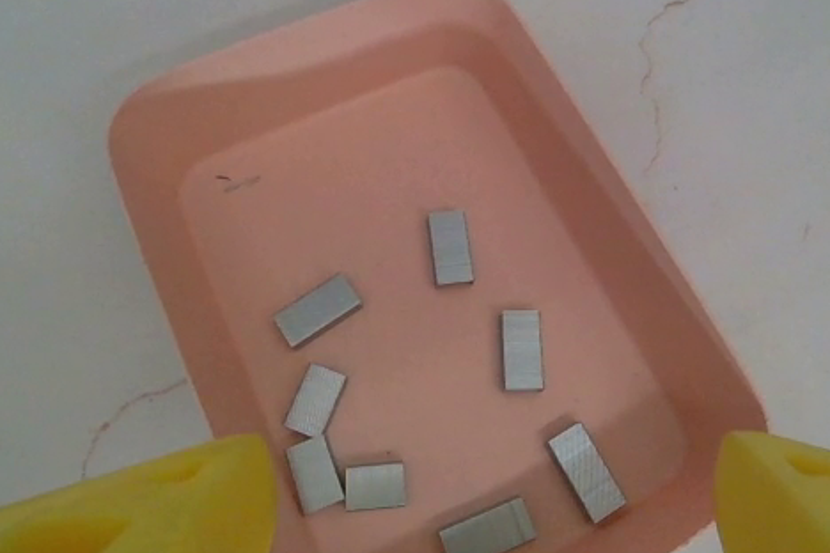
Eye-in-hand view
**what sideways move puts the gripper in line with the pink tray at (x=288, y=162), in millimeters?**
71 millimeters left.

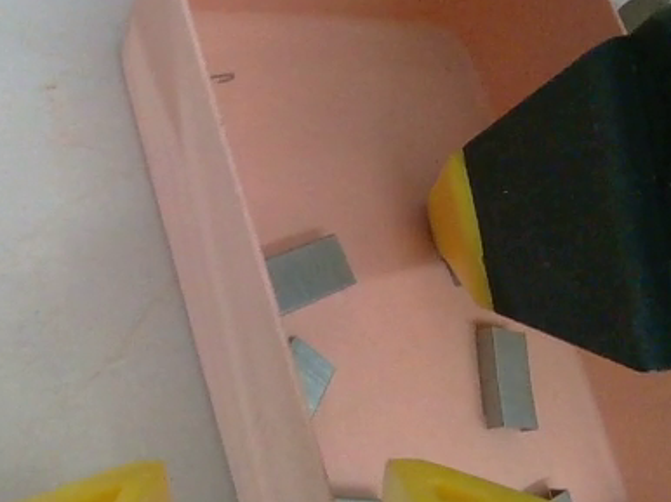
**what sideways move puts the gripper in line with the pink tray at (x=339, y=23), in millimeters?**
18 millimeters right.

